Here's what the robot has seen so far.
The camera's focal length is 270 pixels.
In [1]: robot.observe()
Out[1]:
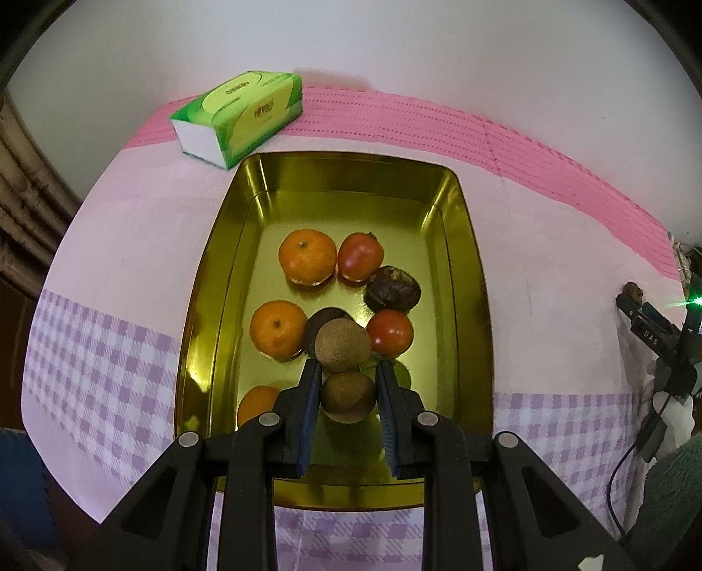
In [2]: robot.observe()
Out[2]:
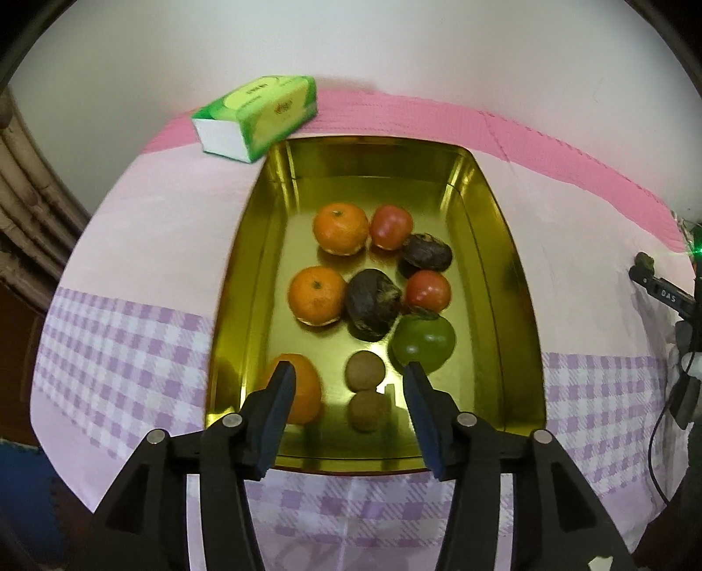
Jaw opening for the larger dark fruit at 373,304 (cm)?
3.6 cm
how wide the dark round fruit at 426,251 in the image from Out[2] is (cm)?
3.3 cm
